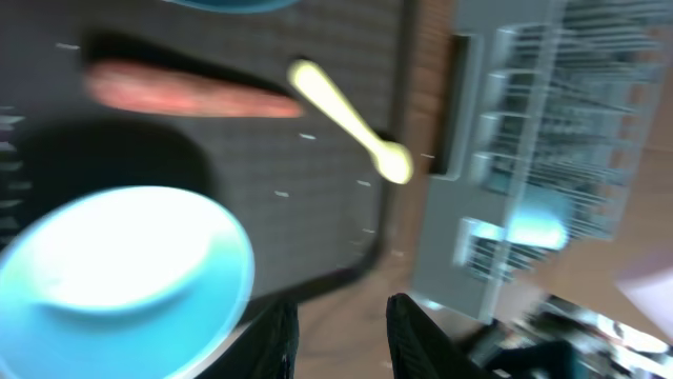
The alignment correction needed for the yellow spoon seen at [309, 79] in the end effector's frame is 0.021 m left and 0.034 m up.
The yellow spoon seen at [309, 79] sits 0.197 m from the gripper's fingertips.
